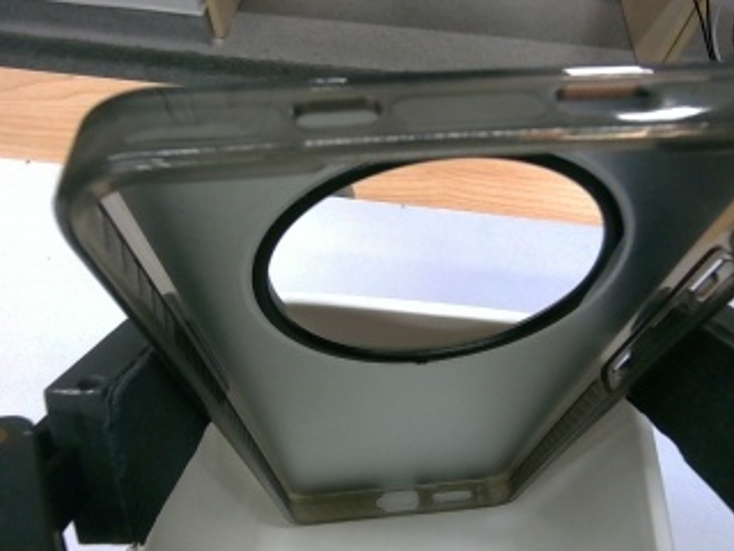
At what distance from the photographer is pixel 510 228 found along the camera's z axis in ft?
0.810

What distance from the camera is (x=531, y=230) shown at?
24.6 cm

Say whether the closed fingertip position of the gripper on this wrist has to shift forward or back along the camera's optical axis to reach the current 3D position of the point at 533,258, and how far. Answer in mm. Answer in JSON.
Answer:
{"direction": "forward", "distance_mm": 126}

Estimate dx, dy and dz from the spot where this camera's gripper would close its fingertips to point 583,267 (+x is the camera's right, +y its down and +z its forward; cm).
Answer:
(9.2, -1.0, 12.3)

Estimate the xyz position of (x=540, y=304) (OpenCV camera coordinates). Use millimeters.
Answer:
(79, 13, 225)

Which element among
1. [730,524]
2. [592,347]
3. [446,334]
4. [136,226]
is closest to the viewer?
[136,226]

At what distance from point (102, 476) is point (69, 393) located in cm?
1.2

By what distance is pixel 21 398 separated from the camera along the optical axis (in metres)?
0.200

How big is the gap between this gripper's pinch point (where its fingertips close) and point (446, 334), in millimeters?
9

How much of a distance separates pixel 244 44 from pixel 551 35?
0.858m

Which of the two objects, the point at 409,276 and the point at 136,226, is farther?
the point at 409,276

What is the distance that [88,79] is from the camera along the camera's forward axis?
33.6 centimetres

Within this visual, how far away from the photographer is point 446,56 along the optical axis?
1336mm

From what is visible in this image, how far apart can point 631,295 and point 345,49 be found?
4.679ft

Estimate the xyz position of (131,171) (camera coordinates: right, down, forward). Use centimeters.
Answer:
(-2.0, -0.9, 4.4)

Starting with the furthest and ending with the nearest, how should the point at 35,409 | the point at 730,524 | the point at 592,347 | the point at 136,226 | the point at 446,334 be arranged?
1. the point at 35,409
2. the point at 730,524
3. the point at 446,334
4. the point at 592,347
5. the point at 136,226

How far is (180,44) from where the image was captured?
1341mm

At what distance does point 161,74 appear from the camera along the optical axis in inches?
50.70

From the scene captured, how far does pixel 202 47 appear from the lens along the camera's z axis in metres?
1.343

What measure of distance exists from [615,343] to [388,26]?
1508 mm

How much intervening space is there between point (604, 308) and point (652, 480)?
0.114 feet

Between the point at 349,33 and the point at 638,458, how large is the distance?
148.4 centimetres

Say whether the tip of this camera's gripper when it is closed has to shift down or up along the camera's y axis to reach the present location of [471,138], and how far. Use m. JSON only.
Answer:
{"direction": "up", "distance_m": 0.018}

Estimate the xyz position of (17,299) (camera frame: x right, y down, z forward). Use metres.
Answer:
(-0.155, 0.011, 0.224)

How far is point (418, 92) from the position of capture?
45mm

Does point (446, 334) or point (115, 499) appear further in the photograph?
point (446, 334)

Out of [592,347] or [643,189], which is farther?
[592,347]
